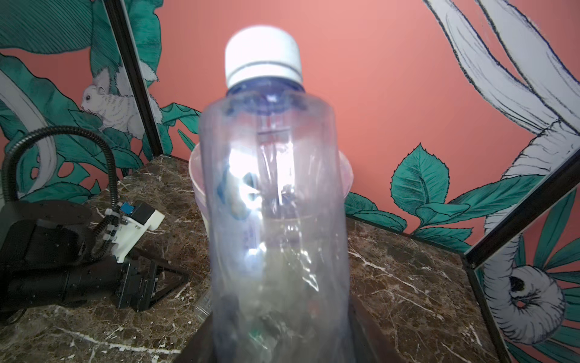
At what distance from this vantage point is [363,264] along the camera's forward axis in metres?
0.558

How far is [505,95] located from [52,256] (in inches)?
32.01

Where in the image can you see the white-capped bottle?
(275, 194)

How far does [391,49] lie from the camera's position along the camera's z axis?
1.511 ft

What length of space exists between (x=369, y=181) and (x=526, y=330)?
0.465m

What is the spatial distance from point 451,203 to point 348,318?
690 millimetres

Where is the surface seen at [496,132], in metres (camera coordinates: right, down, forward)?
(0.486, -0.122, 0.472)

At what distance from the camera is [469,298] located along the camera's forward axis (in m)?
0.518

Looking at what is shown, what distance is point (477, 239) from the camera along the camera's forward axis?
2.035 feet

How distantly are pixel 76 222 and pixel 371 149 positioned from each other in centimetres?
62.2

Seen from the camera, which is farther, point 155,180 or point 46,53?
point 155,180

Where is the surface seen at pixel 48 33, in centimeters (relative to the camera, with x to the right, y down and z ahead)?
(-57.1, -34.6, 48.6)

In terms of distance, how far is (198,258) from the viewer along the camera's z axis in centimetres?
51.4

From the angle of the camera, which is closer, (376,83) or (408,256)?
(376,83)

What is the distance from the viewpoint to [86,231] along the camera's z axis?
256 millimetres

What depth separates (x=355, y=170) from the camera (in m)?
0.640

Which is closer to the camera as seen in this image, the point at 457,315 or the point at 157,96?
the point at 457,315

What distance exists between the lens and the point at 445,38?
42.4 cm
